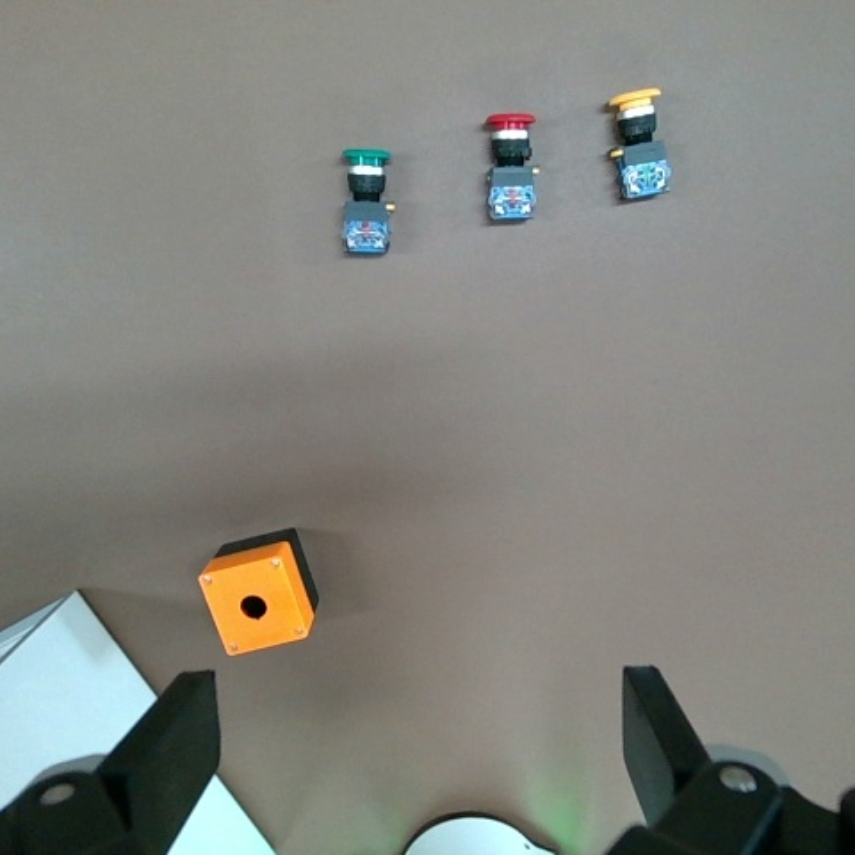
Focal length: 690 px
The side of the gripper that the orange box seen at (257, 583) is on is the left.
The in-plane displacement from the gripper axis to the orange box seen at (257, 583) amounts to 0.16m to the left and 0.11m down.
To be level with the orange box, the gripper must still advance 0.39m.
